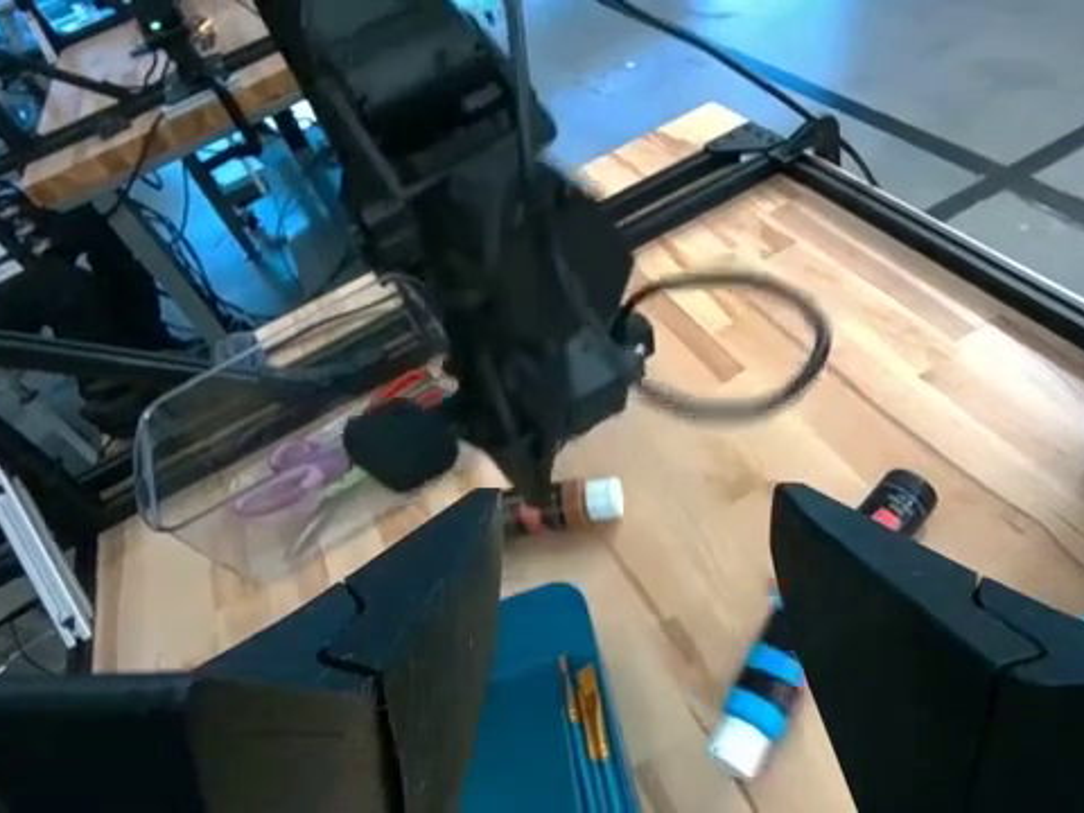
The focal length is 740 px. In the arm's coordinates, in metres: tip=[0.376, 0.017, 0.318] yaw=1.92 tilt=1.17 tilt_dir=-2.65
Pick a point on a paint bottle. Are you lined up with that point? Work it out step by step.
Paint bottle: pixel (899, 500)
Going straight down, the gripper lands: below the picture
Error right in the picture: about 0.086 m
Error up in the picture: about 0.199 m
Picture right, in the arm's axes = (cos(yaw), sin(yaw)) = (cos(1.92), sin(1.92)) = (-0.342, 0.940)
Picture up, in the arm's axes = (-sin(yaw), cos(yaw)) = (-0.940, -0.342)
Move = error right * picture right + error up * picture up = 0.086 * (-0.342, 0.940) + 0.199 * (-0.940, -0.342) = (-0.216, 0.013) m
New position = tip + move = (0.376, 0.017) + (-0.216, 0.013) = (0.160, 0.030) m
Distance to move = sqrt((-0.216)^2 + 0.013^2) = 0.216 m
Lined up (within 0.02 m)? 0.216 >= 0.02, so no
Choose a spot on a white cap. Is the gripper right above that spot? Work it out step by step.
White cap: pixel (739, 746)
Going straight down, the gripper lands: below the picture
Error right in the picture: about -0.028 m
Error up in the picture: about 0.074 m
Picture right, in the arm's axes = (cos(yaw), sin(yaw)) = (cos(1.92), sin(1.92)) = (-0.342, 0.940)
Picture up, in the arm's axes = (-sin(yaw), cos(yaw)) = (-0.940, -0.342)
Move = error right * picture right + error up * picture up = -0.028 * (-0.342, 0.940) + 0.074 * (-0.940, -0.342) = (-0.060, -0.052) m
New position = tip + move = (0.376, 0.017) + (-0.060, -0.052) = (0.316, -0.035) m
Distance to move = sqrt((-0.060)^2 + (-0.052)^2) = 0.079 m
Lined up (within 0.02 m)? 0.079 >= 0.02, so no
